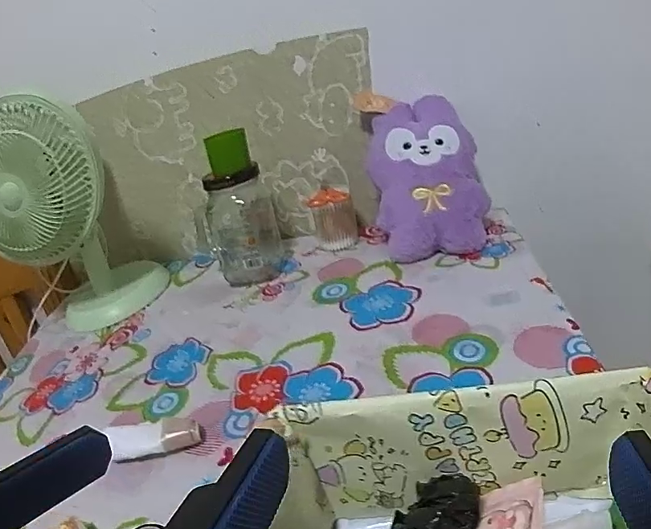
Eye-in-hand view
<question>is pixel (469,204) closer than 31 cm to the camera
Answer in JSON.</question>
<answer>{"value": false}</answer>
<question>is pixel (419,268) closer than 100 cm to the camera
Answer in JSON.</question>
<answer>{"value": true}</answer>
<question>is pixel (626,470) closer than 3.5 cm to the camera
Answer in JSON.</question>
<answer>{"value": false}</answer>
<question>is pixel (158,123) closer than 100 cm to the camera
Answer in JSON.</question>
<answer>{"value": true}</answer>
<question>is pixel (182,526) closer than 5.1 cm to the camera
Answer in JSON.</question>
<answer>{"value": false}</answer>
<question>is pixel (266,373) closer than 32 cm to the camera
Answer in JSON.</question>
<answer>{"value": false}</answer>
